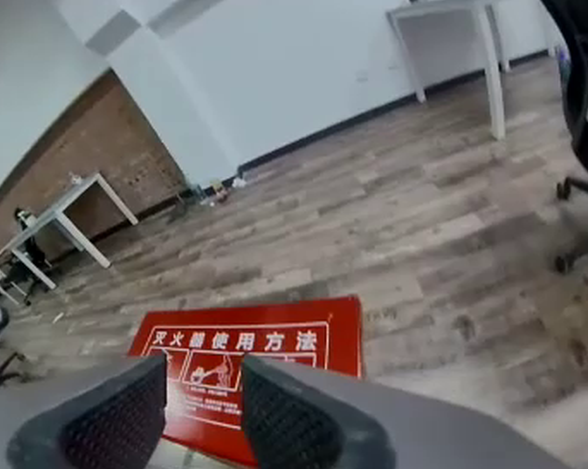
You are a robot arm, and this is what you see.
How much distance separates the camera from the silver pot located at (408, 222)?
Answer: I can't see the silver pot here.
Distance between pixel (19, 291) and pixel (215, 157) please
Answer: About 3.22m.
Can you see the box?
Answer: Yes.
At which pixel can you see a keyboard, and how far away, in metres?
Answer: I'd need a view that shows the keyboard, and this one doesn't.
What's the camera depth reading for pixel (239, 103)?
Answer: About 1.93m.
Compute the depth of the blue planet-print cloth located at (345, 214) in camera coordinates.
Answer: I can't find the blue planet-print cloth in this picture.
